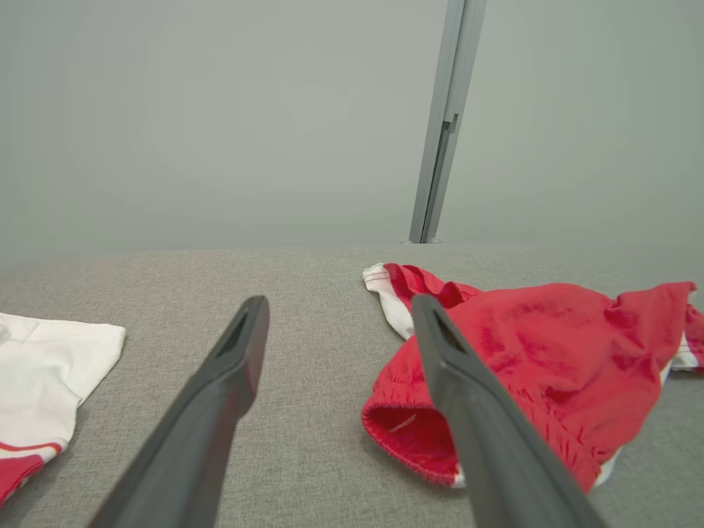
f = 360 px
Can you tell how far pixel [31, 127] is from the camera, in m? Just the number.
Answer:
0.580
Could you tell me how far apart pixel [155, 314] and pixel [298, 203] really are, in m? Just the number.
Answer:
0.456
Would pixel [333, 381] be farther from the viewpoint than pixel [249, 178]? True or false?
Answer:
false
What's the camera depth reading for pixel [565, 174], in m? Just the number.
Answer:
0.803
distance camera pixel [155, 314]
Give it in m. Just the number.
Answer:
0.306
